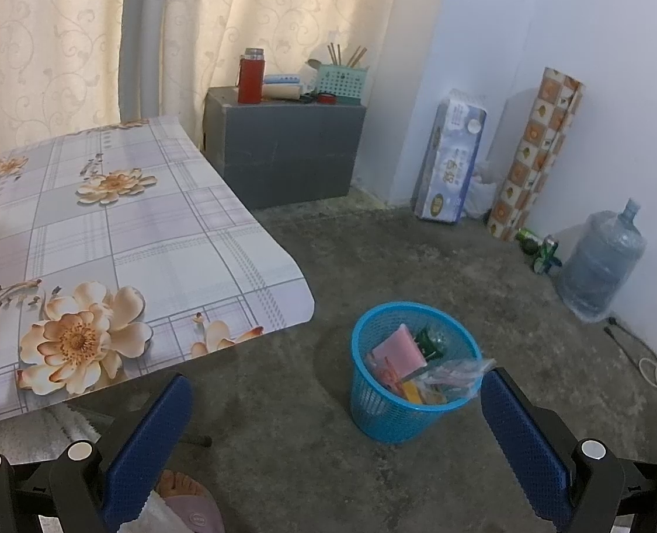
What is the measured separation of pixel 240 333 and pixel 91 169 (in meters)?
0.374

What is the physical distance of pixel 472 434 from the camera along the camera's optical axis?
0.702 metres

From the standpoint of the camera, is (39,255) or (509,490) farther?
(509,490)

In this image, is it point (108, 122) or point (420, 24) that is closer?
point (108, 122)

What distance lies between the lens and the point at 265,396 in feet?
2.338

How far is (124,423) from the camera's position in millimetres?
74

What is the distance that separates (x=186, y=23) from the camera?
87.5cm

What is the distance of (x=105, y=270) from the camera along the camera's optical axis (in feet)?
0.898

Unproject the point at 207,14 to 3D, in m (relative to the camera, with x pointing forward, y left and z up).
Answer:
(0.935, 0.410, 0.849)

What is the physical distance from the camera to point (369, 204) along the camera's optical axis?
4.842ft

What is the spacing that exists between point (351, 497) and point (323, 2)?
160.2cm

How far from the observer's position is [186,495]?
482 mm

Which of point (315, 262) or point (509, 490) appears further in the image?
point (315, 262)

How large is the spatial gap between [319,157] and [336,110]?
0.619 feet

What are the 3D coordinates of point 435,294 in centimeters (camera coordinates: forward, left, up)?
(107.8, -33.3, -8.7)

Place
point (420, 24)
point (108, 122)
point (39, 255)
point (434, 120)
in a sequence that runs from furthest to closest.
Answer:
point (434, 120) > point (420, 24) > point (108, 122) > point (39, 255)

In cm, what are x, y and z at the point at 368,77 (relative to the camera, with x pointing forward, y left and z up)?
(136.1, -16.5, 80.2)

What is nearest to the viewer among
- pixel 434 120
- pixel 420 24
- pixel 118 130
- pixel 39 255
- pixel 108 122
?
pixel 39 255

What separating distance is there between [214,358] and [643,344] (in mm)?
1600

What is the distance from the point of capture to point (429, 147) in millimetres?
1356

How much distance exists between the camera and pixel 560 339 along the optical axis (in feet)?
3.282

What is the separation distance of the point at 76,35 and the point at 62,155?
2.235 ft

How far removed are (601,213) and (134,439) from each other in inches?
58.48
